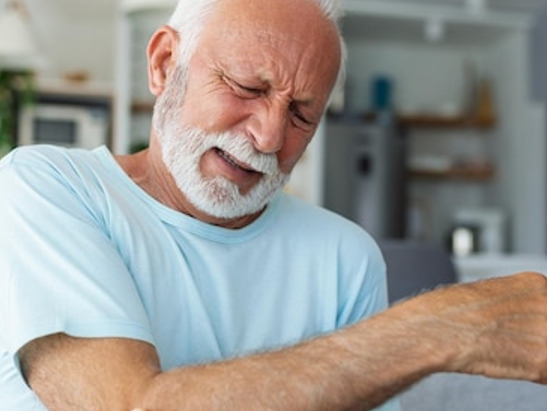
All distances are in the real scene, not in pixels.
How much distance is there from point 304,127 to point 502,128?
617cm

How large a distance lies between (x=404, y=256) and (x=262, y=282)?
3.68ft

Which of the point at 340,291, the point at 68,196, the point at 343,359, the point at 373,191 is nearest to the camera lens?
the point at 343,359

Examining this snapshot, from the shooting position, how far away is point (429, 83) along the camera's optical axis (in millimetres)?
7284

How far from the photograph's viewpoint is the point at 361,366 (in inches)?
31.9

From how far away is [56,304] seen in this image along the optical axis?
2.83 ft

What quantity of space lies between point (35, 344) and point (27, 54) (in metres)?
3.65

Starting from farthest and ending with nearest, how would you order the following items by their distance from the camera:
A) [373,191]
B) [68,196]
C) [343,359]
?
[373,191] > [68,196] > [343,359]

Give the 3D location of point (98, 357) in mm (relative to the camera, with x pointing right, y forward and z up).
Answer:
(-166, 834, -144)

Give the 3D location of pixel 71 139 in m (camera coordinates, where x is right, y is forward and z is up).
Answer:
(-1.36, 5.95, 0.45)

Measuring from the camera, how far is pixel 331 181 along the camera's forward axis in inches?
250

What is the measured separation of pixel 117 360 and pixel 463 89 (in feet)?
22.4

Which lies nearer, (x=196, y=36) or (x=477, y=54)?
(x=196, y=36)

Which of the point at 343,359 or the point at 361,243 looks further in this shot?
the point at 361,243

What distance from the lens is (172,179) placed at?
3.72 ft

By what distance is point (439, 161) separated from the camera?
6802 mm

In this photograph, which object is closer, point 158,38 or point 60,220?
point 60,220

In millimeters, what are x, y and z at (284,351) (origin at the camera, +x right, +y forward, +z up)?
(11, 834, -138)

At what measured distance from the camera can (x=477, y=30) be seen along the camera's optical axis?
6736mm

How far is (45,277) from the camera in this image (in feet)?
2.89

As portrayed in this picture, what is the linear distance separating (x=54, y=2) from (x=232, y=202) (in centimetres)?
561

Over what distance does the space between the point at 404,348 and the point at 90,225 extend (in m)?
0.37

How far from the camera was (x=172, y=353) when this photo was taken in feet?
3.38
